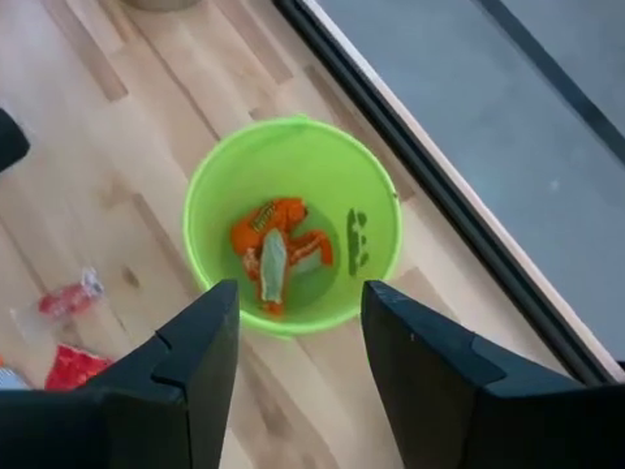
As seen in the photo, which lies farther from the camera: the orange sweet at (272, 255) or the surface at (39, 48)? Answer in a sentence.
For the orange sweet at (272, 255) versus the surface at (39, 48), the deeper object is the surface at (39, 48).
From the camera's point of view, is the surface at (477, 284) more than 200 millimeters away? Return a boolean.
True
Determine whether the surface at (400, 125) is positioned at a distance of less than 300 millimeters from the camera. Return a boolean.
False
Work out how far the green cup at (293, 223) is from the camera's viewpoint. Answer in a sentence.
Relative to the camera, the green cup at (293, 223) sits at a depth of 384 millimeters.
